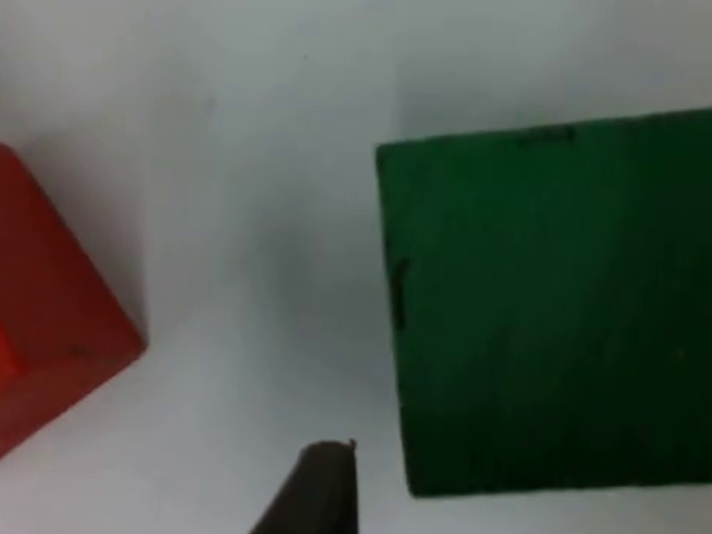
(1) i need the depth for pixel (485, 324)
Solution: Maybe 4.8 inches.
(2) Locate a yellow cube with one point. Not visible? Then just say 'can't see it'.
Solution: can't see it
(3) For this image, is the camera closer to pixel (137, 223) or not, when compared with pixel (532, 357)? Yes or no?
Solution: no
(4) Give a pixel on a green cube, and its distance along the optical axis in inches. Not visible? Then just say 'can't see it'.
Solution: (577, 301), 4.7 inches
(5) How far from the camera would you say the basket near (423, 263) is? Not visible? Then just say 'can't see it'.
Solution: can't see it
